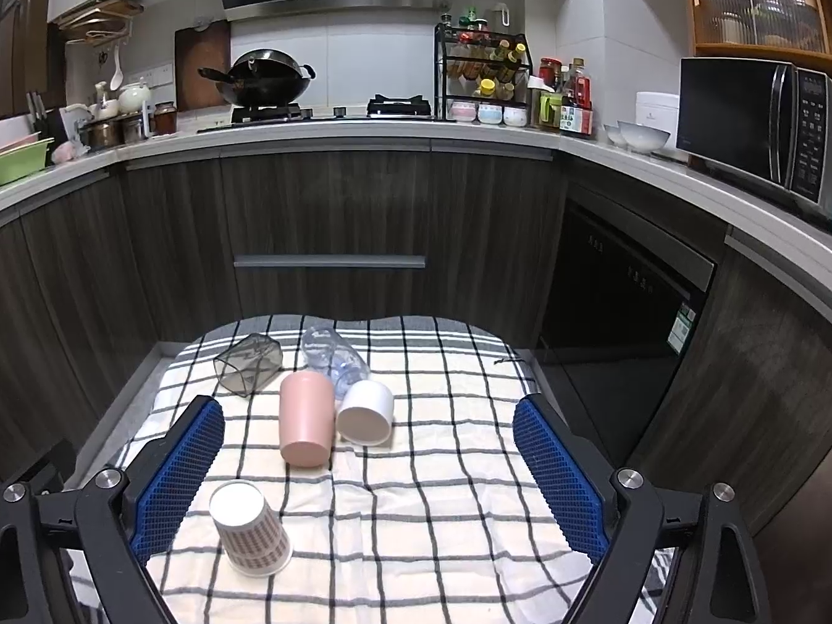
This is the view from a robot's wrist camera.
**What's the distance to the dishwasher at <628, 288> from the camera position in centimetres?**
66.8

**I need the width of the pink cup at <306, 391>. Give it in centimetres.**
6.5

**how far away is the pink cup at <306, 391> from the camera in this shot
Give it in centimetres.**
44.8

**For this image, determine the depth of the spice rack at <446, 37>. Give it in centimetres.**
111.9

